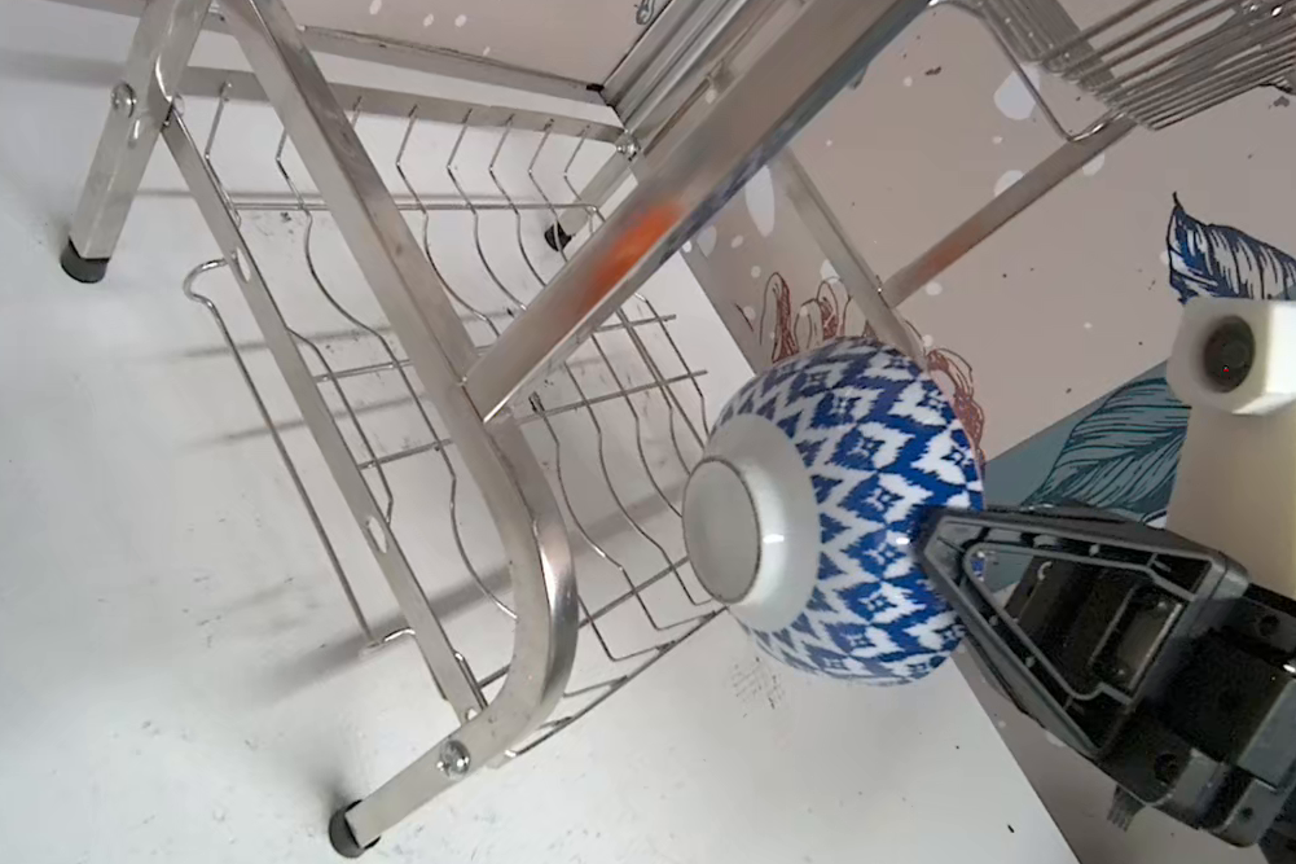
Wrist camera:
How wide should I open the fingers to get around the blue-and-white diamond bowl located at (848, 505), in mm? 73 millimeters or so.
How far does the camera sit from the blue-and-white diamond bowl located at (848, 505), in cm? I'd say 26.2 centimeters.
